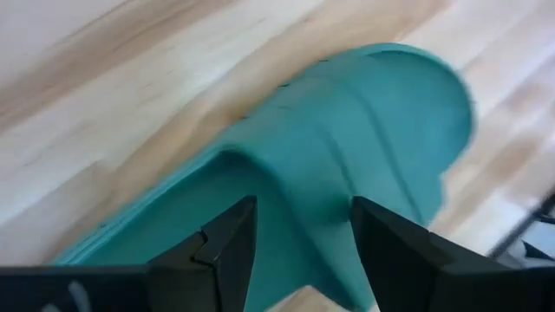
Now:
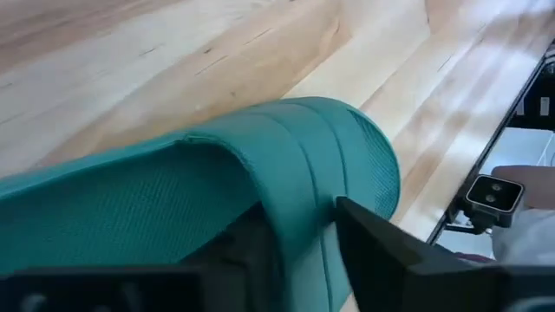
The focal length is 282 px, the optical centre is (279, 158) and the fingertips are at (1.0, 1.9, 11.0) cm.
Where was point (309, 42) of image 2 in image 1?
[406, 7]
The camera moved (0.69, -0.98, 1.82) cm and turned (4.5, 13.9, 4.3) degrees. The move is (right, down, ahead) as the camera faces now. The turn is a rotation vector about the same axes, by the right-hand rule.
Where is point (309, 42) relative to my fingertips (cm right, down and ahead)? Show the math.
In image 1: (406, 7)
Lens distortion: small
Without the rotation = (406, 7) rotated by (-4.5, -13.9, -4.3) degrees = (318, 38)
Disparity in x = 318 − 309 = 9 px, too small to triangulate
Depth ≈ 16.7 cm
Right of the camera ≈ 1.7 cm
Down from the camera ≈ -7.0 cm
Offset = (right, down, depth) − fingertips = (1.7, -7.0, 16.7) − (1.0, 1.9, 11.0) = (0.7, -8.9, 5.7) cm
Between the fingers? no
